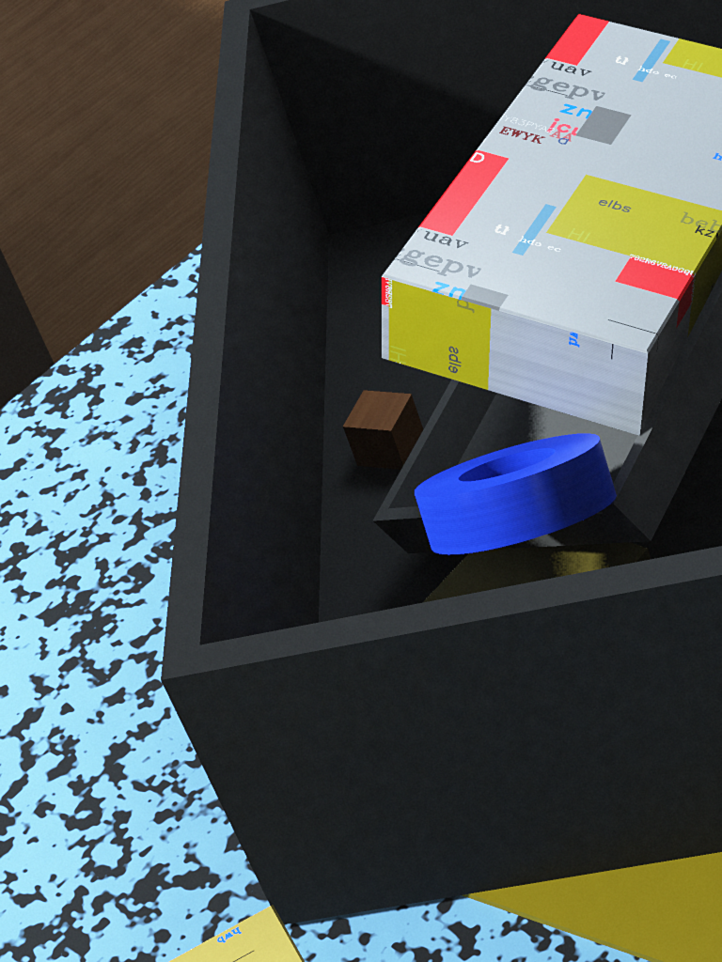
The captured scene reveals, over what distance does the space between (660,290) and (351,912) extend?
224 millimetres

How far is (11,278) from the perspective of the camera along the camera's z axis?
2159mm

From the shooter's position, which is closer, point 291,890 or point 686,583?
point 686,583

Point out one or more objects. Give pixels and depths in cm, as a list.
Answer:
- box (574, 232): 78.1 cm

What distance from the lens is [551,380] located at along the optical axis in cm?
76.3

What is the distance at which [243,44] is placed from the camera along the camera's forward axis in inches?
36.86

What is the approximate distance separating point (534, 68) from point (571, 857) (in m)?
0.373

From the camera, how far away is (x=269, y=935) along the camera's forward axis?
2.206 feet

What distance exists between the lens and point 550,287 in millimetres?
760

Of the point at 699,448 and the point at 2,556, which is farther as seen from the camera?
the point at 2,556

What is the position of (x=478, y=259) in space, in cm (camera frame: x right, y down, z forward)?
(3.9, -7.3, 77.1)

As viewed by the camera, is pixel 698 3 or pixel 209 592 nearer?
pixel 209 592

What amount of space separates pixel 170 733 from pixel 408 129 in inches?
11.67

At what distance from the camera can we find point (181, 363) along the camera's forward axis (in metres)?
1.001

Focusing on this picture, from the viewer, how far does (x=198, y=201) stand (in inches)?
98.45

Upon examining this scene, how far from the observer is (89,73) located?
276.2 cm

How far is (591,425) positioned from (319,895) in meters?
0.191

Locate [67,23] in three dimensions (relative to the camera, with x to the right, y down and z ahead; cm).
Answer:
(-35.8, -55.8, 286.7)
